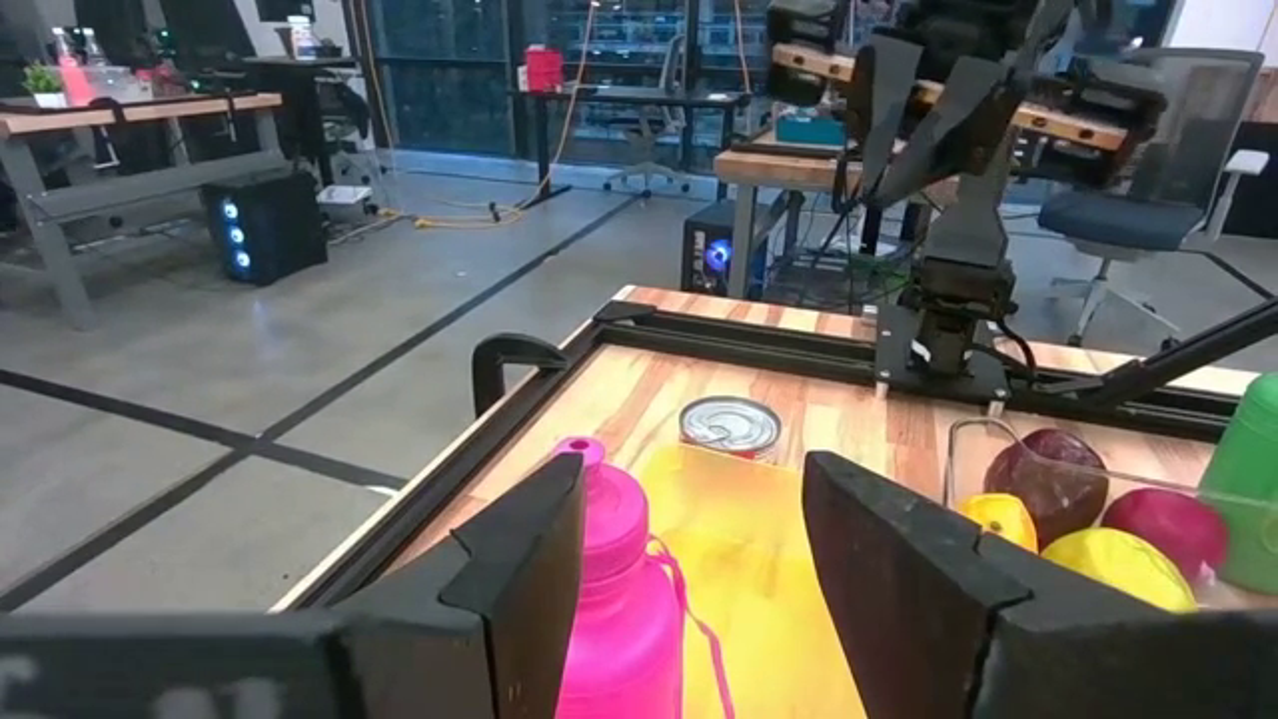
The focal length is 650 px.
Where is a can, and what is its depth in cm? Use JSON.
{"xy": [729, 426], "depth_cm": 54.5}
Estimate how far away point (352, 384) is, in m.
2.373
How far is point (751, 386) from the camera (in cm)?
67.1
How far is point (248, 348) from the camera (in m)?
2.625
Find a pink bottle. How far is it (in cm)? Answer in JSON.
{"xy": [624, 670], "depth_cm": 21.7}
